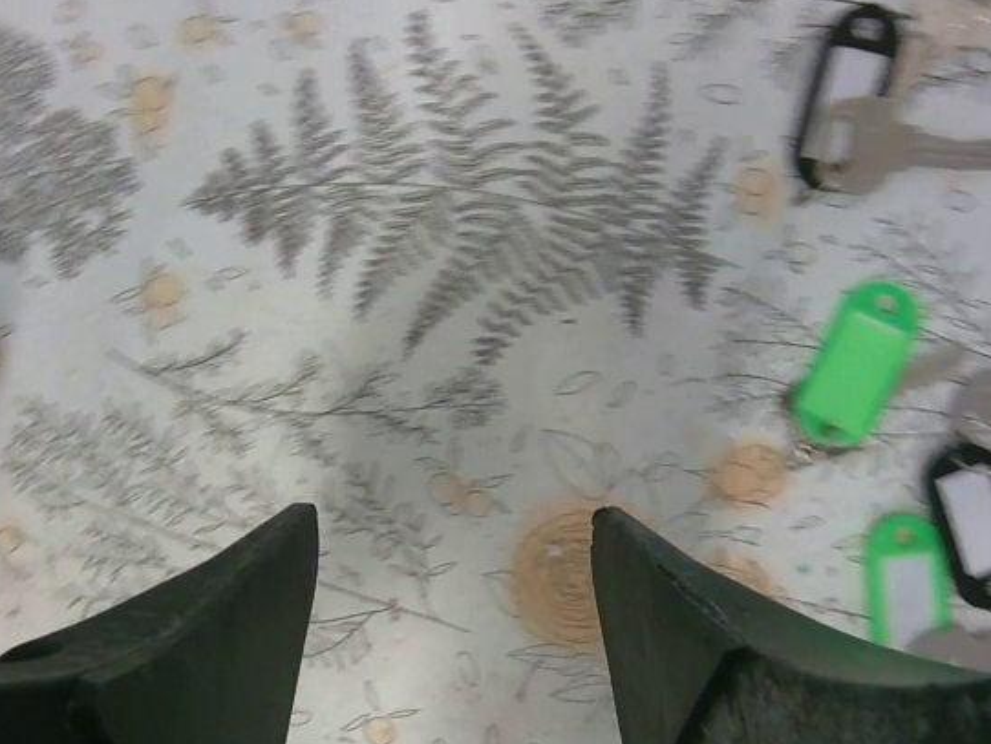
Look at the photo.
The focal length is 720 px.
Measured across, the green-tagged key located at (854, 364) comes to 0.024 metres.
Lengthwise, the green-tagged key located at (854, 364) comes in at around 0.049 metres.
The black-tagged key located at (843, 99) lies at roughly 0.193 metres from the camera.
